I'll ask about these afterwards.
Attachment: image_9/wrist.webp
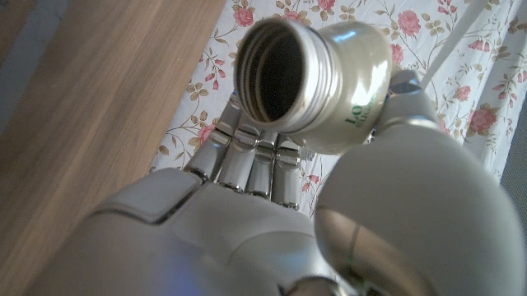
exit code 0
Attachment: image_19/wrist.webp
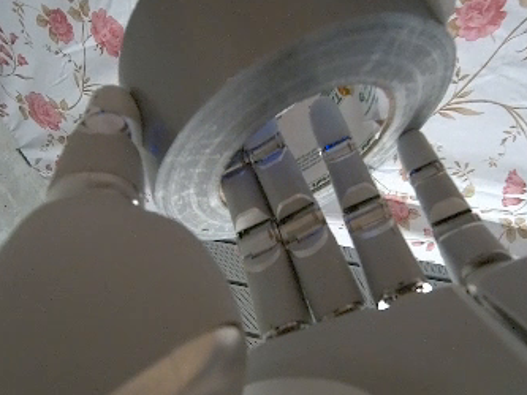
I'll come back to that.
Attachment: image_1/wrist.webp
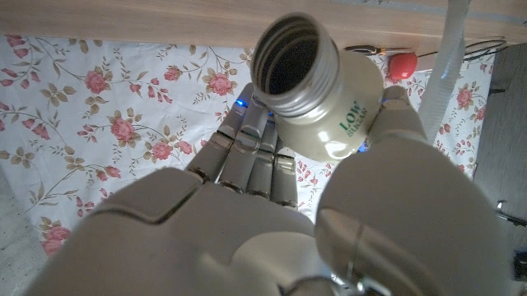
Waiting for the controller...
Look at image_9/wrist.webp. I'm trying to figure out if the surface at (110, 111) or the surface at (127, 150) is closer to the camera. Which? surface at (110, 111)
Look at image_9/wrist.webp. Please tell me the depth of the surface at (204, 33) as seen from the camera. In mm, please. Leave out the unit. 395
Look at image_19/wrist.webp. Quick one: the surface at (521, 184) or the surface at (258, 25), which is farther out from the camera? surface at (521, 184)
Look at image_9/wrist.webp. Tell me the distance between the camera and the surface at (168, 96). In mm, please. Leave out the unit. 355
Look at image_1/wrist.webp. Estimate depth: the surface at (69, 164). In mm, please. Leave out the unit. 474
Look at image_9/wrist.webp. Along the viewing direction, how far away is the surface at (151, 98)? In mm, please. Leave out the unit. 309
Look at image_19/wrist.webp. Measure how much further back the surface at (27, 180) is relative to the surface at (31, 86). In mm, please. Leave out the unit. 290
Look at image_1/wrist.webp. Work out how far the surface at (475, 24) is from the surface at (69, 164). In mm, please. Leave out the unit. 983
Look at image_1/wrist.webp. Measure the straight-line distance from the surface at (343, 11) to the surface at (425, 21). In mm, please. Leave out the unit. 187
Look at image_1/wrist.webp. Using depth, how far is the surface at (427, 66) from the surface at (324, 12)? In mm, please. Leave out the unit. 517
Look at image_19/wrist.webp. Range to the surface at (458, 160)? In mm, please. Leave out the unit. 467
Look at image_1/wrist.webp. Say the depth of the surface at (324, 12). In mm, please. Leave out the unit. 320
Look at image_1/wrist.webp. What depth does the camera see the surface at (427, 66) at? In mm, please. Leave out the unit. 597
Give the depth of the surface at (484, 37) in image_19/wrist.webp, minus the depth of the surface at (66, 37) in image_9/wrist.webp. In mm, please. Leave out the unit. 223
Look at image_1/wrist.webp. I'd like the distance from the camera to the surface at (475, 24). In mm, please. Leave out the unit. 377
